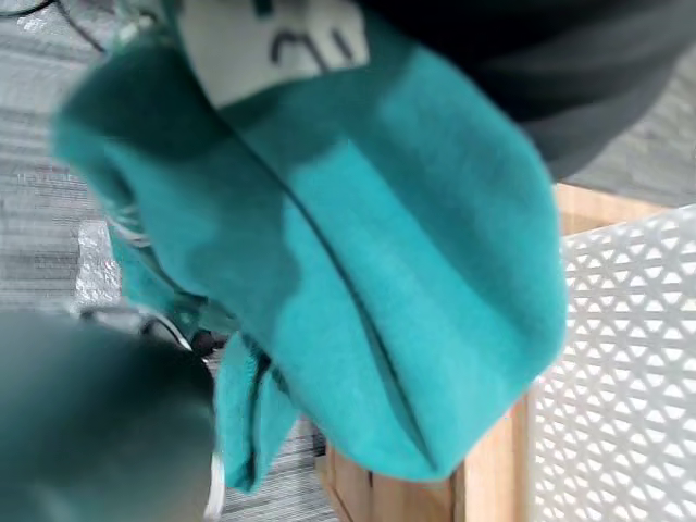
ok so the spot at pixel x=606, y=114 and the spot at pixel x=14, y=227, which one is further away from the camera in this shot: the spot at pixel x=14, y=227
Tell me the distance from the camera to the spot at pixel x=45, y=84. 22.4 inches
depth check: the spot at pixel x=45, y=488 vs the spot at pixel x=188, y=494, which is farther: the spot at pixel x=188, y=494
